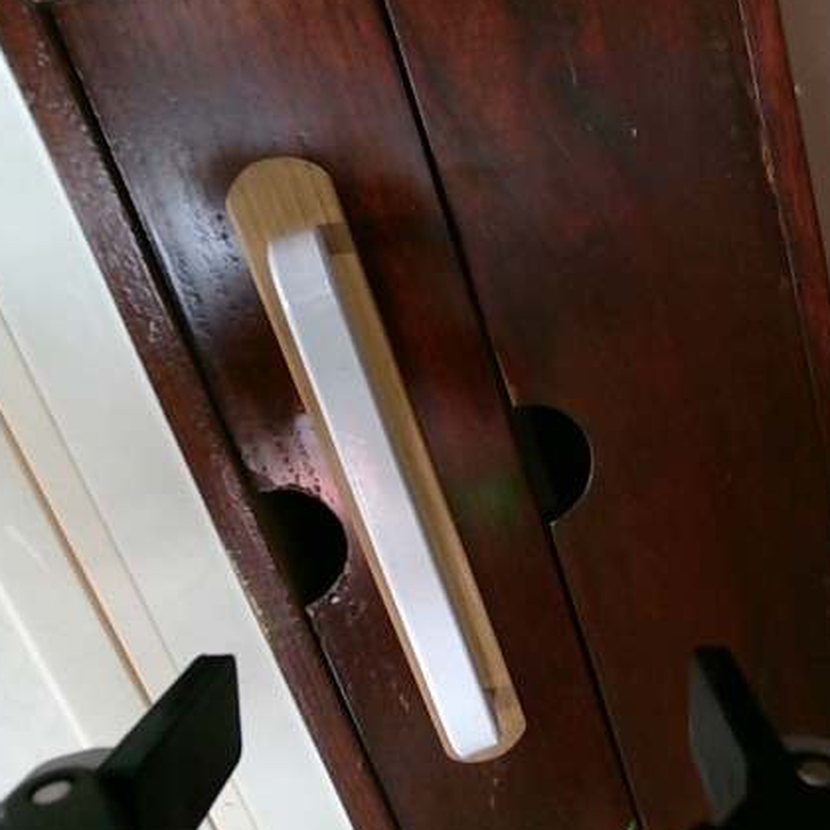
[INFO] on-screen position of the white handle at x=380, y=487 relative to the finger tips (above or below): above
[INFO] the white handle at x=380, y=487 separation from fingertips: 5.2cm
